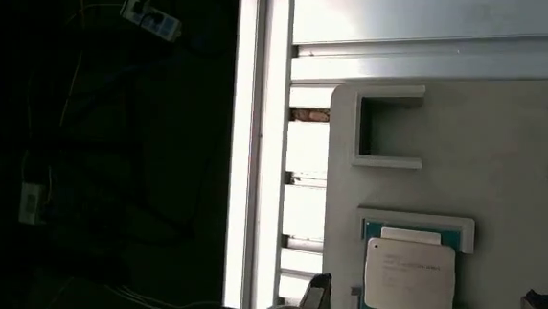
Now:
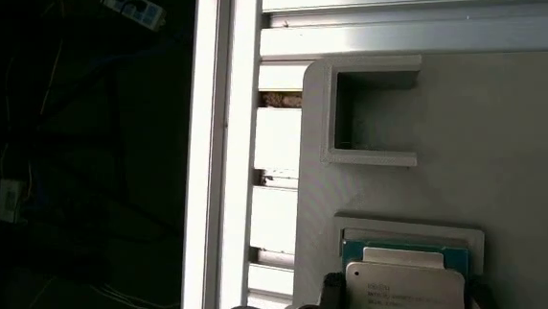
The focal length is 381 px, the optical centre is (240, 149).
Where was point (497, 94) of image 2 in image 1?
[481, 113]
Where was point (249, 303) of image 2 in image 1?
[281, 281]
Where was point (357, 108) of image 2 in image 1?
[371, 123]
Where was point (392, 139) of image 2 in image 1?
[398, 148]
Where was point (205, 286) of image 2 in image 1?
[246, 267]
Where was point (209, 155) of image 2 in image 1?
[249, 160]
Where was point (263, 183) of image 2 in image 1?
[293, 183]
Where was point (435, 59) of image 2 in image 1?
[432, 86]
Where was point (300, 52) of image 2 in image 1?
[324, 77]
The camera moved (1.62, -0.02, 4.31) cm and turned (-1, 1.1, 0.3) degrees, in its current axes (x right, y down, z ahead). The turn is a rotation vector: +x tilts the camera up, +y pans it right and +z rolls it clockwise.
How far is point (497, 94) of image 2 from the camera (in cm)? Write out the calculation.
Match in image 1: (481, 113)
Lens distortion: small
Without the rotation = (481, 113) rotated by (1, -1.1, -0.3) degrees = (471, 106)
Shift in x = 471 - 497 = -26 px
Pixels from centre = 471 - 240 = 231 px
Depth = (focal length * move right - pixels from centre * move ahead) / shift = (381 * 1.62 - 231 * 4.31) / (-26) = (617.22 - 995.61) / (-26) = -378.39 / (-26) = 14.6 cm
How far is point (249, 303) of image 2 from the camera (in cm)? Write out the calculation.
Match in image 1: (281, 281)
Lens distortion: small
Without the rotation = (281, 281) rotated by (1, -1.1, -0.3) degrees = (274, 273)
Shift in y = 273 - 303 = -30 px
Pixels from centre = 273 - 149 = 124 px
Depth = (focal length * move down - pixels from centre * move ahead) / shift = (381 * (-0.02) - 124 * 4.31) / (-30) = (-7.62 - 534.44) / (-30) = -542.06 / (-30) = 18.1 cm
